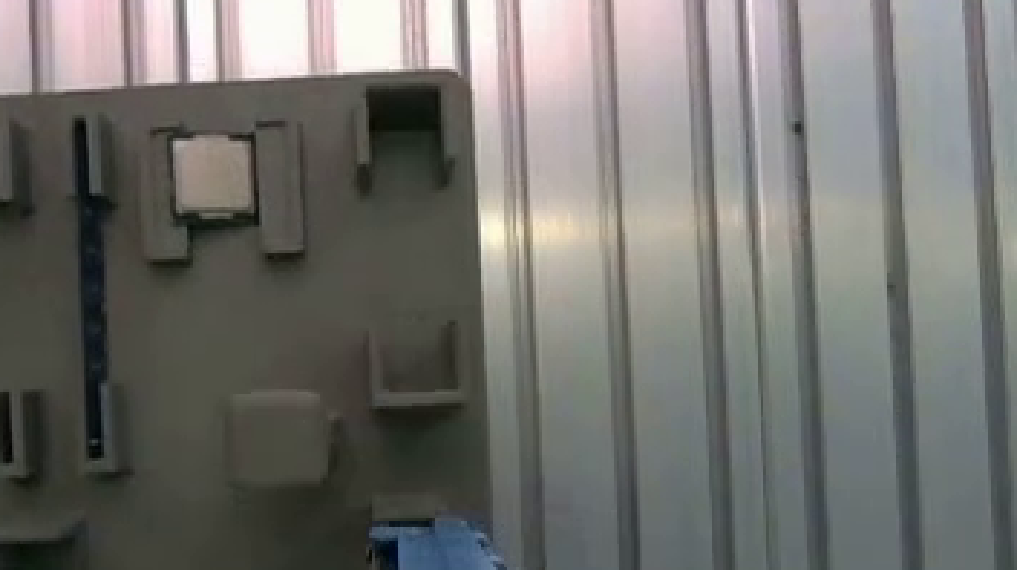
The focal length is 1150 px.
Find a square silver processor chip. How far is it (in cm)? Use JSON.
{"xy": [211, 165], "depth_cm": 46.7}
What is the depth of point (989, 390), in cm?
48.3
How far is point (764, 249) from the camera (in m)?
0.48
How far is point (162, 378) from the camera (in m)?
0.47
